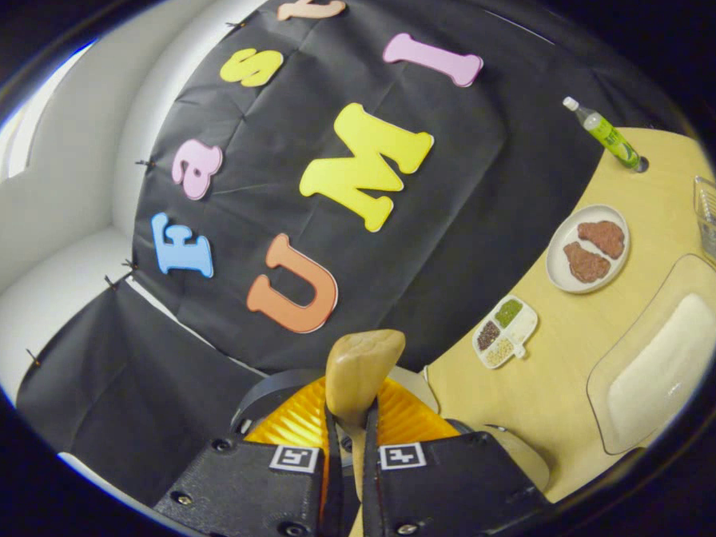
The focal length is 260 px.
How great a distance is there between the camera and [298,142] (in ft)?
2.248

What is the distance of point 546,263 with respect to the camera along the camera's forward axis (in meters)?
0.465

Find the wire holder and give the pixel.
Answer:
(713, 220)

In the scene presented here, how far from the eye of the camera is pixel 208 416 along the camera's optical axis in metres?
0.786

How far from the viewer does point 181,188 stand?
764 millimetres

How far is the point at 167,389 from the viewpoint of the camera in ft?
2.519

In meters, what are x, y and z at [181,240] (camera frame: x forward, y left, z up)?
(0.829, 0.688, 0.131)

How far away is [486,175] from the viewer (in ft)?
2.040

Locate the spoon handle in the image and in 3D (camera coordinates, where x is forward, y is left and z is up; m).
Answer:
[356,379], at (0.094, 0.000, -0.050)

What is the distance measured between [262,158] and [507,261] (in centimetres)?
84.2

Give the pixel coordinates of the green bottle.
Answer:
[606, 134]

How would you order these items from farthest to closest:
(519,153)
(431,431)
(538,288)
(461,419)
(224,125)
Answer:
(224,125), (519,153), (538,288), (461,419), (431,431)

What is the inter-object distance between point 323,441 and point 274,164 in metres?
0.818

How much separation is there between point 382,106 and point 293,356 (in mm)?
958

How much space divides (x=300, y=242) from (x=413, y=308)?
0.418m

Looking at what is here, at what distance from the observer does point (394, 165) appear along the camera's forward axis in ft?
2.215

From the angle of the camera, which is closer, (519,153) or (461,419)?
(461,419)

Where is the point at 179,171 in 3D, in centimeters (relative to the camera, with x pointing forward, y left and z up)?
(73.9, 67.7, 43.0)

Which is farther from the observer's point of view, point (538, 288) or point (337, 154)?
point (337, 154)

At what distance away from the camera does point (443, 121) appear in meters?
0.588
